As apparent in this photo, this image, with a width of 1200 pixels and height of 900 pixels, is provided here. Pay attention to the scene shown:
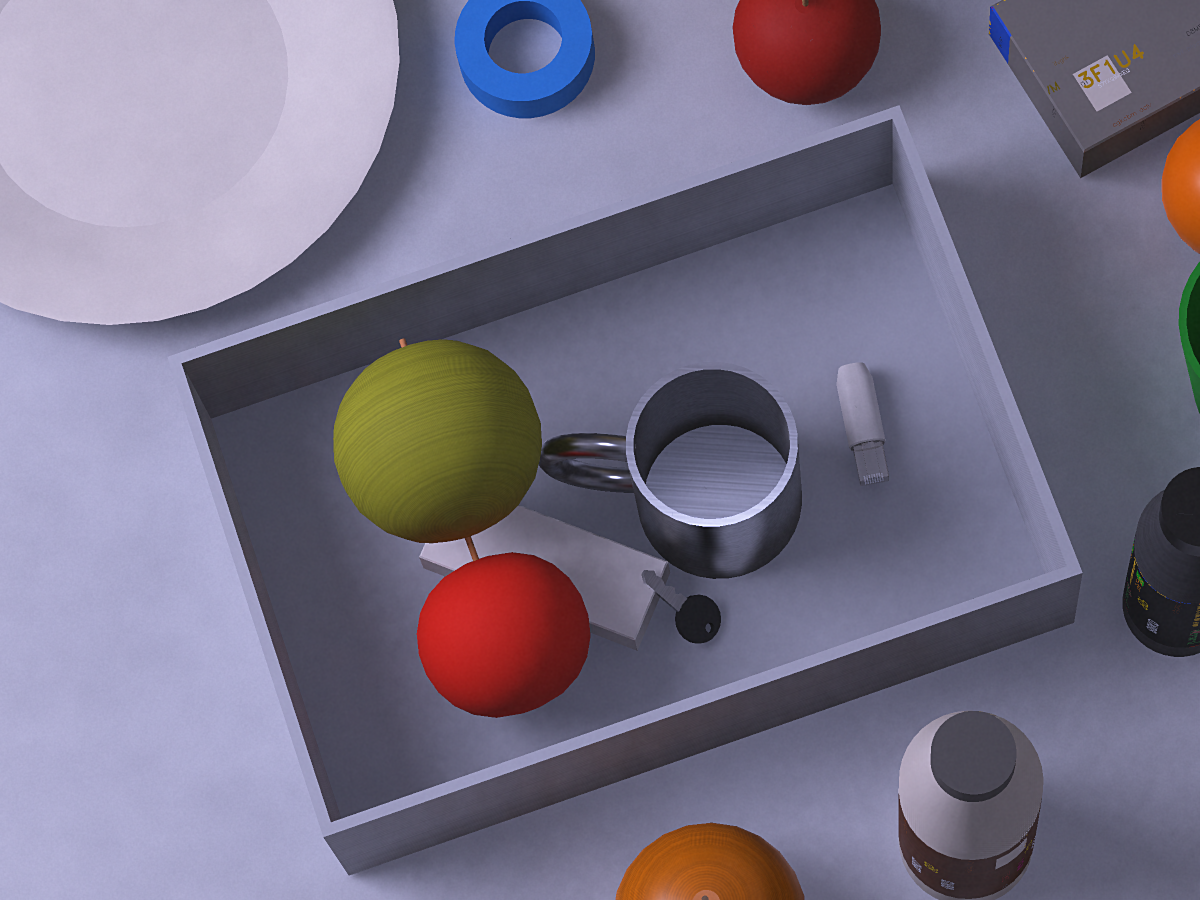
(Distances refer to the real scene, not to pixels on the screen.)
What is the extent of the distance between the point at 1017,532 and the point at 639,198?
0.654 feet

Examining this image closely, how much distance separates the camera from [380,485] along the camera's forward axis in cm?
153.0

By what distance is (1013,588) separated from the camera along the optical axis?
5.020ft

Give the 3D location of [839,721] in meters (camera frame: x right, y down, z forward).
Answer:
(0.093, 0.106, 1.597)

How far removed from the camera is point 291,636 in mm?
1619

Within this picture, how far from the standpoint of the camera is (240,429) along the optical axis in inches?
64.77

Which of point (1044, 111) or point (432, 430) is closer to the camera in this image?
point (432, 430)

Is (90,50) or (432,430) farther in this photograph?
(90,50)

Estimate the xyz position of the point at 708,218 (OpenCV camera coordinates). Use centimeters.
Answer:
(4.3, -9.2, 162.3)

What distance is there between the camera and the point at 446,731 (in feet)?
5.26

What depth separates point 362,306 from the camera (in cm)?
158.6

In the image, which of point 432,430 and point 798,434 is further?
point 798,434

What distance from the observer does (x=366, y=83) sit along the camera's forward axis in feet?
5.47

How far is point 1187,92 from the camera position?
1630 mm

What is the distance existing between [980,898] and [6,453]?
1.412 ft

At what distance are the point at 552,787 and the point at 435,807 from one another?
5.5 centimetres

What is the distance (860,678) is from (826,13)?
267 mm
